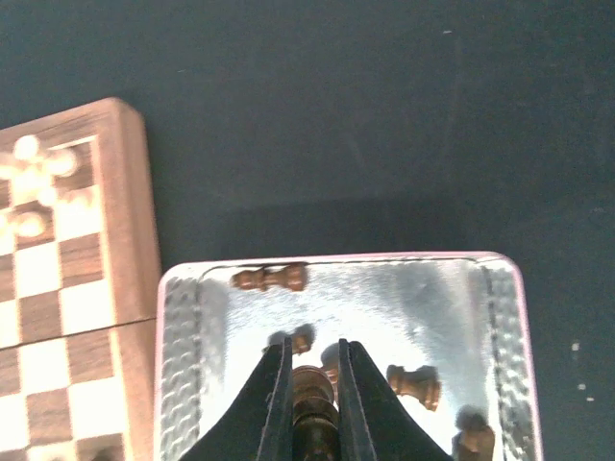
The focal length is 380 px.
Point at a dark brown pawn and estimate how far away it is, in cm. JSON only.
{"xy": [291, 278], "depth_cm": 21.1}
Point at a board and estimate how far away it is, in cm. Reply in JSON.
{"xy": [80, 259], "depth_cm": 22.6}
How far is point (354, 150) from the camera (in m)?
0.234
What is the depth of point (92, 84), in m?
0.272
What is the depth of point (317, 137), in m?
0.238
